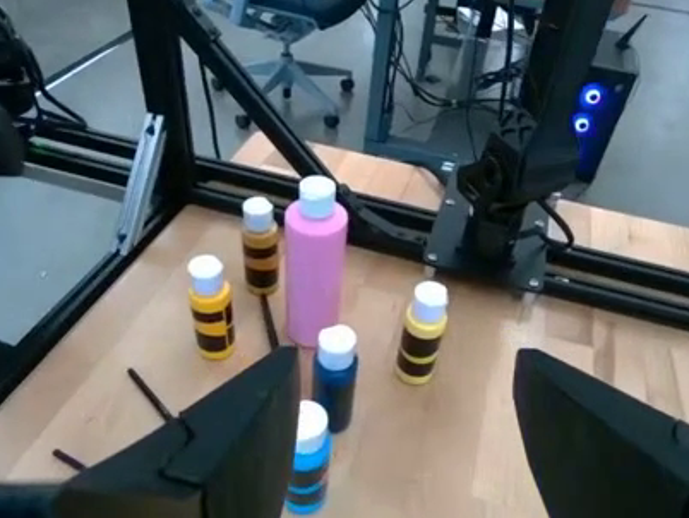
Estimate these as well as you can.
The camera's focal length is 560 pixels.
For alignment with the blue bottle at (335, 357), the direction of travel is left.
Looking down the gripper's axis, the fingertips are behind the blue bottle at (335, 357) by 25.2 cm.
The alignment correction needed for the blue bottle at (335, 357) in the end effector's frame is 2.9 cm left and 13.6 cm down.
